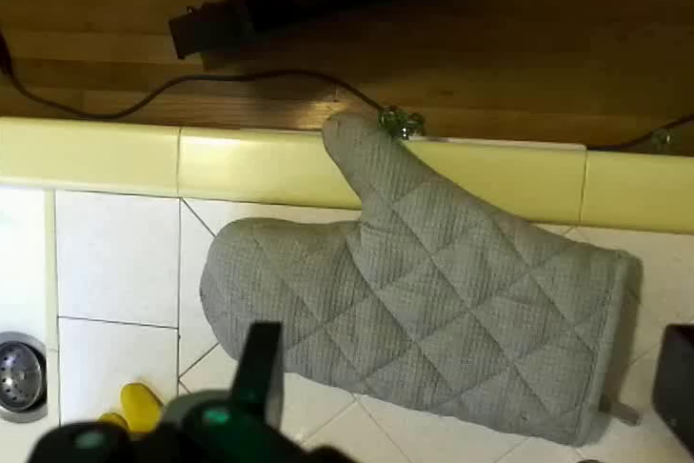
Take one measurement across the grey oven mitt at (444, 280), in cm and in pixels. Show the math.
True size ≈ 27.9 cm
Opposite edges: (240, 220), (616, 331)
Size in the image = √((616 − 240)² + (331 − 220)²) = 392 px
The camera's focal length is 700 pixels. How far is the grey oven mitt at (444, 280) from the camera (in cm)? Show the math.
Depth = focal length × true size ÷ size in the image = 700 × 27.9 ÷ 392 = 49.8 cm
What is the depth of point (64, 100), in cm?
148.4
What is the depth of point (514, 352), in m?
0.49
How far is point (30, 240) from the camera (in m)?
0.59
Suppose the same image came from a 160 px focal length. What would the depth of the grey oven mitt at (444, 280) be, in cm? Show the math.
Depth = focal length × true size ÷ size in the image = 160 × 27.9 ÷ 392 = 11.4 cm
